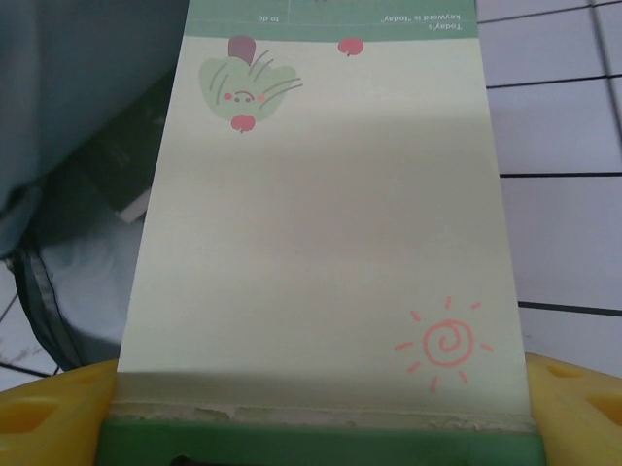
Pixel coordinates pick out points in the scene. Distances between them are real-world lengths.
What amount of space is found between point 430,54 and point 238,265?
0.082 m

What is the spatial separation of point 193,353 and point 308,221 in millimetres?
39

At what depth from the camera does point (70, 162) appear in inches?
12.77

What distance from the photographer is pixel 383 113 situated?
0.338 ft

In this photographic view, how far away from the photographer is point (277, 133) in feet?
0.335

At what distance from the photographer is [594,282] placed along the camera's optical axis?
223 mm

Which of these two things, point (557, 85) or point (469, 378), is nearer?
point (469, 378)

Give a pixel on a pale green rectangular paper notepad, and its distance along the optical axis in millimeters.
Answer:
(321,223), 91 millimeters

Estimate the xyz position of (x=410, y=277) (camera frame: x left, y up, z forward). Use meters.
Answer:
(-0.022, -0.009, 0.085)

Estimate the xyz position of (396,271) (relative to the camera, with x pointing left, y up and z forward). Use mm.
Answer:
(-19, -8, 86)

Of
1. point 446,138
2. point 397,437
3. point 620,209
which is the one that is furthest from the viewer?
point 620,209

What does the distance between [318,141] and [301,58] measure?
3.0cm

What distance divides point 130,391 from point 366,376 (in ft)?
0.159

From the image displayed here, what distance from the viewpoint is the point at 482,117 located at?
10.1 cm

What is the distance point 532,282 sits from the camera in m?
0.233

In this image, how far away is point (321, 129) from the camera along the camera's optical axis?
0.335ft

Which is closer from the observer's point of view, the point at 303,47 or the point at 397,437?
the point at 397,437

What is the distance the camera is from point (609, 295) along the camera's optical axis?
21.7cm
